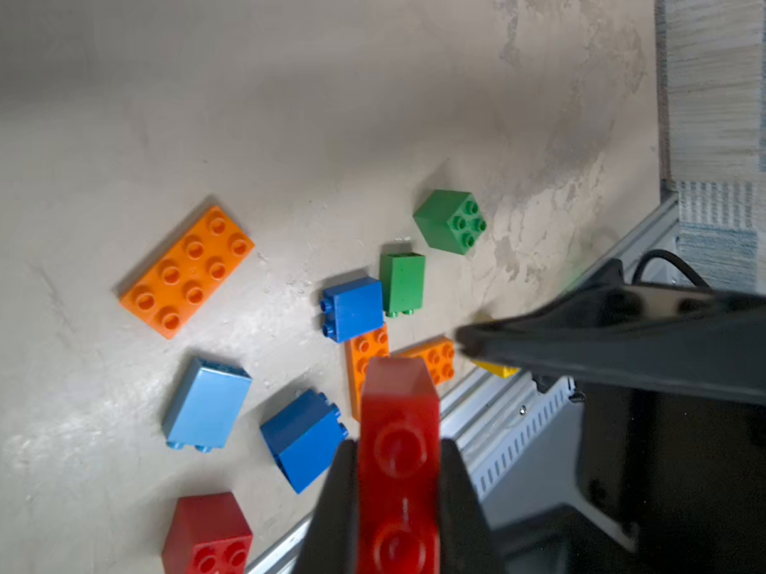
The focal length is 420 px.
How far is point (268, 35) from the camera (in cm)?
24.1
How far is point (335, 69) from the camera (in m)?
0.268
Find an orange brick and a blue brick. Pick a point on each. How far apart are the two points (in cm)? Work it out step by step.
Orange brick: pixel (192, 270), depth ≈ 22.0 cm
Blue brick: pixel (213, 387), depth ≈ 22.5 cm
Offset in the image plane ≈ 6.0 cm
Depth offset = 22.5 - 22.0 = 0.5 cm
Distance = √(offset in the image plane² + depth offset²) = √(6.0² + 0.5²) = 6.0 cm
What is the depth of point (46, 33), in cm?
18.3
